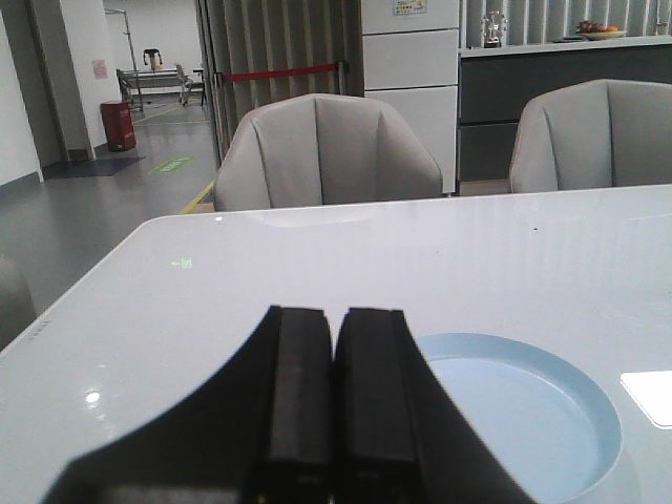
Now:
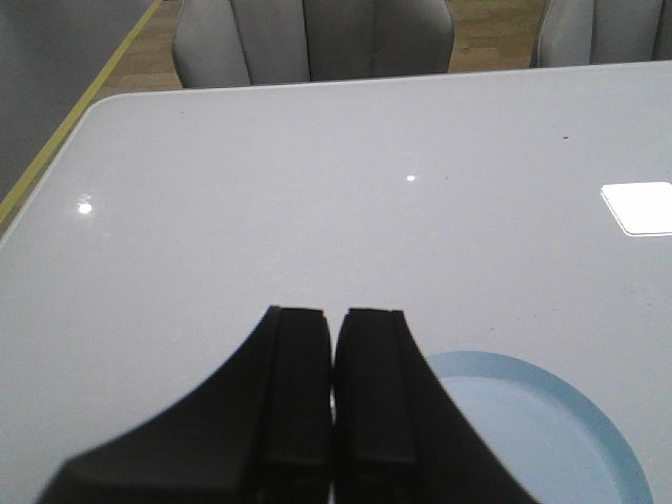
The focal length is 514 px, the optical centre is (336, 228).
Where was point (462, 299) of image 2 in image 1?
[450, 319]
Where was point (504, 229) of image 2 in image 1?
[485, 280]
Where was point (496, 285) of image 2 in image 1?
[479, 310]
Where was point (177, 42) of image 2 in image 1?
[218, 185]
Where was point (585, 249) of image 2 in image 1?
[554, 289]
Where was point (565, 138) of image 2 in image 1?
[535, 229]
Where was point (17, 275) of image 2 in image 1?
[72, 315]
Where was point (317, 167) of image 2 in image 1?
[328, 250]
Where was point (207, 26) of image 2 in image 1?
[241, 175]
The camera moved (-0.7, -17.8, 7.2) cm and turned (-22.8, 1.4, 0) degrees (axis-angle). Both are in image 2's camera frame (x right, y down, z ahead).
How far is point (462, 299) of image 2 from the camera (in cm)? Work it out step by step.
In image 1: (450, 319)
Lens distortion: small
Corrected for the turn = (450, 319) rotated by (22.8, -1.4, 0) degrees = (438, 112)
Parallax in y = 112 − 299 = -187 px
Pixels from centre = 112 − 228 = -116 px
Depth = (focal length × move down − pixels from centre × move ahead) / parallax = (514 × (-17.8) − (-116) × 7.2) / (-187) = (-9149.2 − (-835.2)) / (-187) = -8314 / (-187) = 44.5 cm
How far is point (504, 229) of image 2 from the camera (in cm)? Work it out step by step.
In image 1: (485, 280)
Lens distortion: small
Corrected for the turn = (485, 280) rotated by (22.8, -1.4, 0) degrees = (477, 71)
Parallax in y = 71 − 229 = -158 px
Pixels from centre = 71 − 228 = -157 px
Depth = (focal length × move down − pixels from centre × move ahead) / parallax = (514 × (-17.8) − (-157) × 7.2) / (-158) = (-9149.2 − (-1130.4)) / (-158) = -8018.8 / (-158) = 50.8 cm
